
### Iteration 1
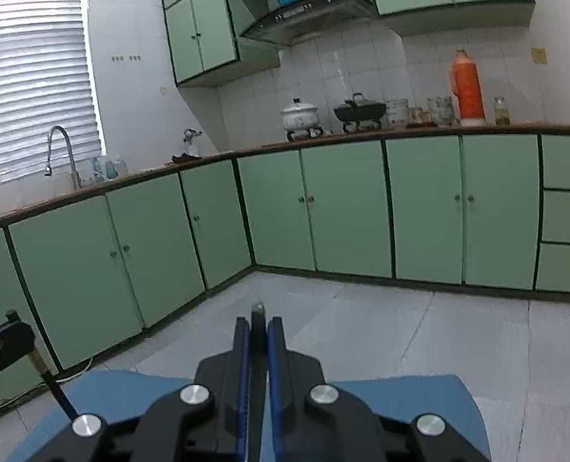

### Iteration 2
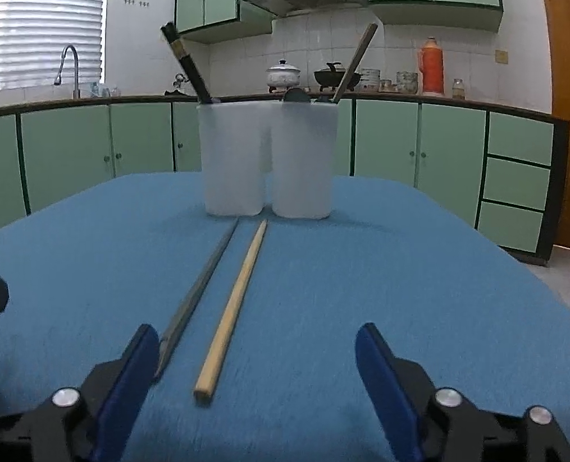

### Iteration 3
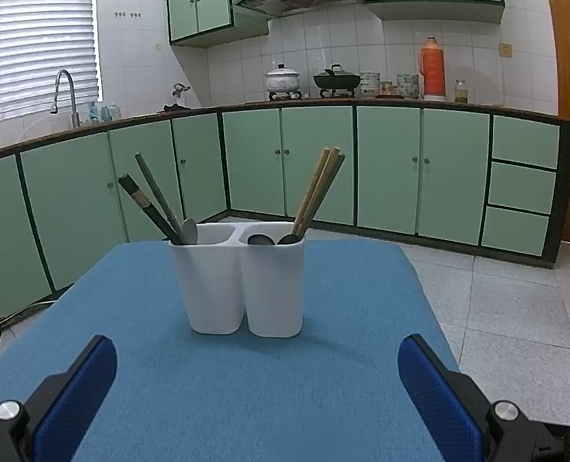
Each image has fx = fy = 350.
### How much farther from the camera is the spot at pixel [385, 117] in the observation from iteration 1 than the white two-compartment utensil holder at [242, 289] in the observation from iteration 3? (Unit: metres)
1.4 metres

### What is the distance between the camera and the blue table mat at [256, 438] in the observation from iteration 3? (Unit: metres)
0.3 metres

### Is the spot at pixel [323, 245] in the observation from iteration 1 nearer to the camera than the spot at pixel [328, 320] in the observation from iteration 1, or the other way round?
the spot at pixel [328, 320] in the observation from iteration 1

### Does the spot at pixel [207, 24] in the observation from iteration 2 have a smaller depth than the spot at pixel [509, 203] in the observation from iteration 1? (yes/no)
no

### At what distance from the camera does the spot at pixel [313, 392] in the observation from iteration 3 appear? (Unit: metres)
0.3 metres

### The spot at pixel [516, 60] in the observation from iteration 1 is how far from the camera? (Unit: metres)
1.4 metres

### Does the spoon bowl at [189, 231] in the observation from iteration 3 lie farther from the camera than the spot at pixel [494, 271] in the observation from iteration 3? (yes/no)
no

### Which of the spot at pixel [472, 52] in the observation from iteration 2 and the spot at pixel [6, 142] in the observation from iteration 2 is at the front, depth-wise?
the spot at pixel [6, 142] in the observation from iteration 2

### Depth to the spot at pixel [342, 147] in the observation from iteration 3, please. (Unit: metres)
1.9 metres

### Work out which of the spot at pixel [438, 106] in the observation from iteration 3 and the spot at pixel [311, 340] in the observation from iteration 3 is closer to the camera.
the spot at pixel [311, 340] in the observation from iteration 3

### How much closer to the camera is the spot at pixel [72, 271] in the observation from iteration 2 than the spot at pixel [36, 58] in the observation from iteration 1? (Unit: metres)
1.2 metres

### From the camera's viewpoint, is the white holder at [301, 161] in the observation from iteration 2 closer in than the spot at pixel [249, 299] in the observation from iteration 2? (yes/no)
no

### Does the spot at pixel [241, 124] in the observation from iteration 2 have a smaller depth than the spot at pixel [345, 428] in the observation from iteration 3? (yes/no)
no

